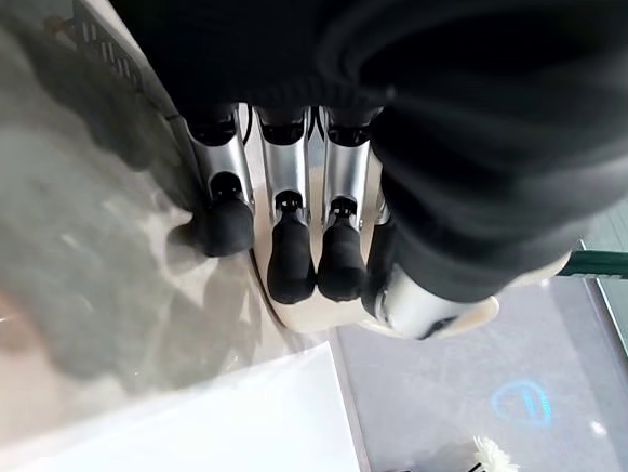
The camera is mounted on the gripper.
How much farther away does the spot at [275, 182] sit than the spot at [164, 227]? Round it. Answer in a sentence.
From the viewpoint, the spot at [275, 182] is farther than the spot at [164, 227] by approximately 5 centimeters.
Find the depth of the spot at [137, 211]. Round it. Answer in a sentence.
From where the picture was taken, the spot at [137, 211] is about 8 centimeters away.
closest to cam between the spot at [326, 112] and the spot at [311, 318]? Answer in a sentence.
In the comparison between the spot at [326, 112] and the spot at [311, 318], the closer to the camera is the spot at [326, 112].
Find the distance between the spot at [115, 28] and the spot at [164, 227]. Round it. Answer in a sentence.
The spot at [164, 227] lies at a distance from the spot at [115, 28] of about 5 centimeters.
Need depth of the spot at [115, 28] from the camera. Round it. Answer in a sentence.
From where the picture was taken, the spot at [115, 28] is about 9 centimeters away.
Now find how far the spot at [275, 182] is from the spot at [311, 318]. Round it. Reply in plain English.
Straight-line distance, the spot at [311, 318] to the spot at [275, 182]: 8 centimeters.
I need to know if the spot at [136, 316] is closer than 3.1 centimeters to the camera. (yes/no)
No
